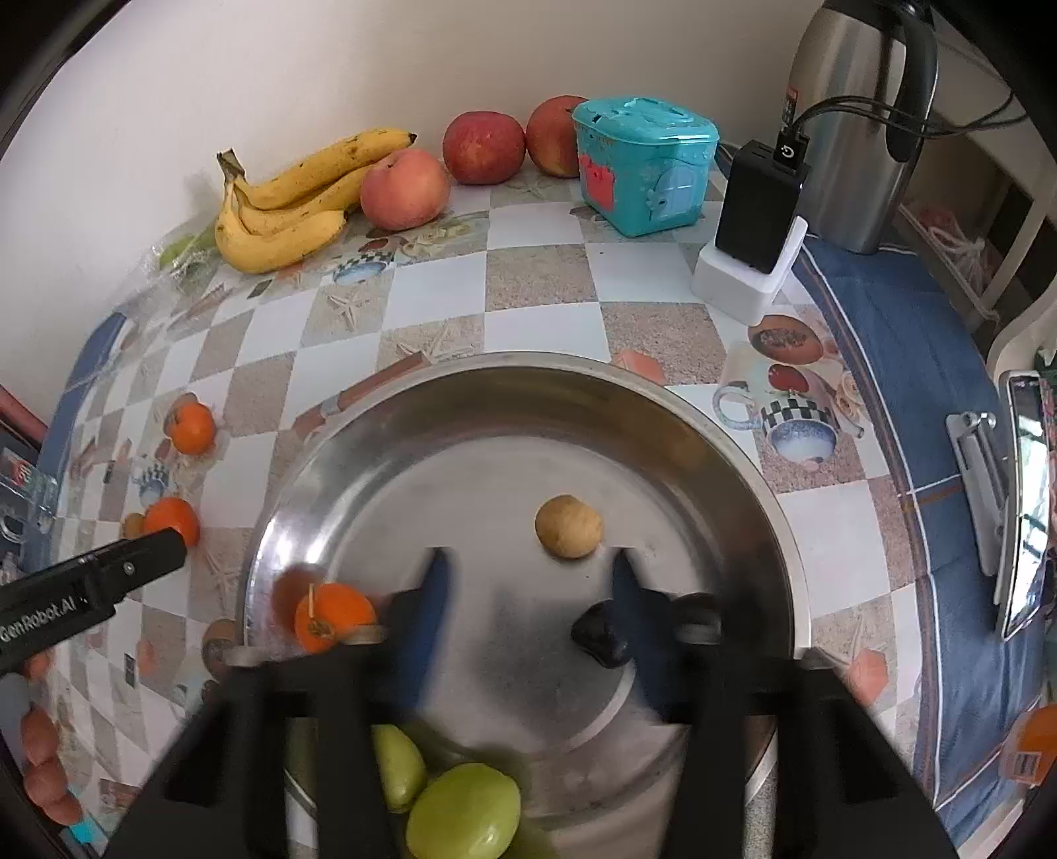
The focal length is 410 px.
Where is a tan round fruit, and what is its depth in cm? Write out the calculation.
Location: (567, 526)
Edges: (544, 503), (592, 551)
Apparent span = sqrt((592 - 544)**2 + (551 - 503)**2) = 68 px
Actual span ~ 2.6 cm
Depth = focal length * actual span / apparent span = 410 * 2.6 / 68 = 15.7 cm
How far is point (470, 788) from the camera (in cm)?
10.8
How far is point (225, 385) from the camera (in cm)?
24.1
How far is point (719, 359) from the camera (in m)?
0.198
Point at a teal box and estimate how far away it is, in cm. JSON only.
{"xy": [644, 153], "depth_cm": 18.2}
